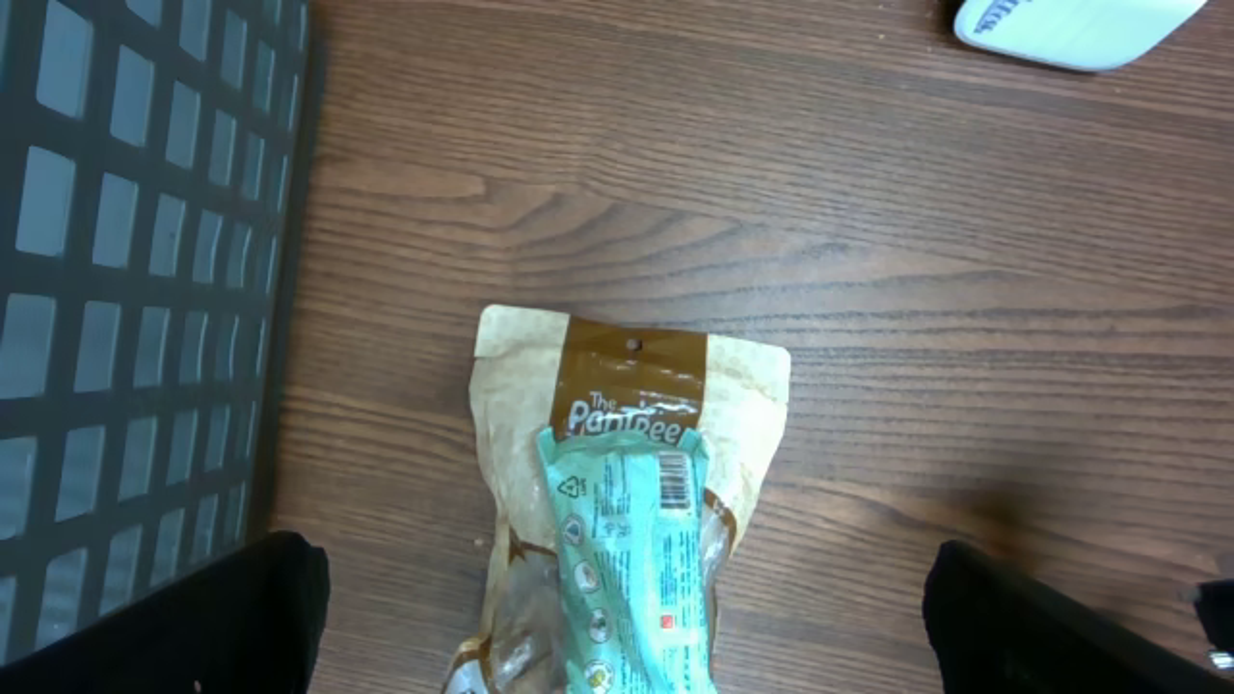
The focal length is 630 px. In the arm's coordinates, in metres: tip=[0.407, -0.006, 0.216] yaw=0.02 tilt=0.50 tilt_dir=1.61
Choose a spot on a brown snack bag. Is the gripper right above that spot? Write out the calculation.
Brown snack bag: pixel (637, 386)
Going straight down, the gripper lands at: (619, 441)
Offset right in the picture: about 0.008 m
Offset up in the picture: about 0.024 m
Picture right, in the arm's axes = (cos(yaw), sin(yaw)) = (cos(0.02), sin(0.02)) = (1.000, 0.020)
Picture up, in the arm's axes = (-sin(yaw), cos(yaw)) = (-0.020, 1.000)
Move = offset right * picture right + offset up * picture up = 0.008 * (1.000, 0.020) + 0.024 * (-0.020, 1.000) = (0.008, 0.024) m
Target = tip + move = (0.407, -0.006) + (0.008, 0.024) = (0.415, 0.018) m
Distance to move = sqrt(0.008^2 + 0.024^2) = 0.025 m
Lined up (within 0.02 m)? 0.025 >= 0.02, so no
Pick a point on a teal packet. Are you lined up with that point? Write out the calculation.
Teal packet: pixel (637, 560)
Going straight down, the gripper lands at: (619, 441)
Offset right in the picture: about 0.008 m
Offset up in the picture: about -0.048 m
Picture right, in the arm's axes = (cos(yaw), sin(yaw)) = (cos(0.02), sin(0.02)) = (1.000, 0.020)
Picture up, in the arm's axes = (-sin(yaw), cos(yaw)) = (-0.020, 1.000)
Move = offset right * picture right + offset up * picture up = 0.008 * (1.000, 0.020) + (-0.048) * (-0.020, 1.000) = (0.009, -0.048) m
Target = tip + move = (0.407, -0.006) + (0.009, -0.048) = (0.416, -0.054) m
Distance to move = sqrt(0.009^2 + (-0.048)^2) = 0.049 m
Lined up (within 0.02 m)? 0.049 >= 0.02, so no
